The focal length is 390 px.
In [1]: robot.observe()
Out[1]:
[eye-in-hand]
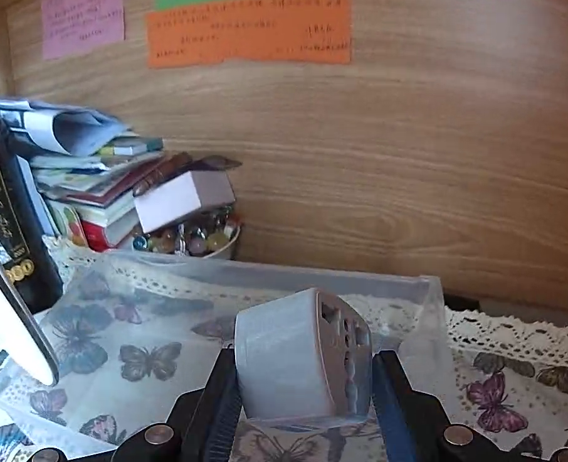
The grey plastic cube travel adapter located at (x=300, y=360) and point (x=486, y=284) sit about thirty-two centimetres from each other.
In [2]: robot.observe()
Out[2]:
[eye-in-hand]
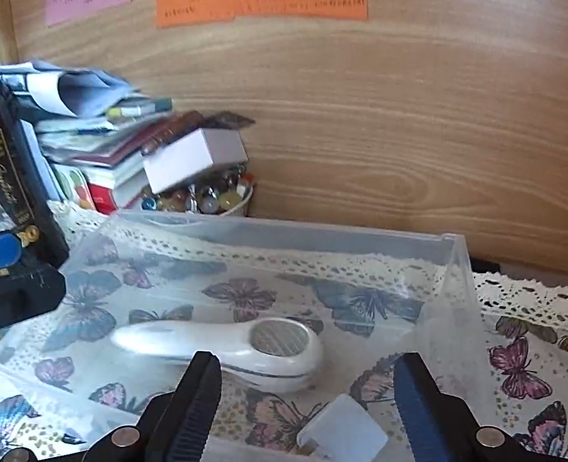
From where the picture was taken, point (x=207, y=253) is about thirty-three centimetres away.
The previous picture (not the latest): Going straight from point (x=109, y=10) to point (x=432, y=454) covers forty-six centimetres.
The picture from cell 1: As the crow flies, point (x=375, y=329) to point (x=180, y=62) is thirty-one centimetres.
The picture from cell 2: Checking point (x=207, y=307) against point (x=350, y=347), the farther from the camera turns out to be point (x=207, y=307).
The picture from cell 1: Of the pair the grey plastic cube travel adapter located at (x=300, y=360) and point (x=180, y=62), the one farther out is point (x=180, y=62).
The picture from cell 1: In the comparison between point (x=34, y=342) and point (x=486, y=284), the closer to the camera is point (x=34, y=342).
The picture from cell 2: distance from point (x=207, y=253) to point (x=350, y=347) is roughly fifteen centimetres
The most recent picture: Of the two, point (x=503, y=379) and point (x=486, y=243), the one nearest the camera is point (x=503, y=379).
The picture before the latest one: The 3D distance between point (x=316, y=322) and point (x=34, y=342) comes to fourteen centimetres.
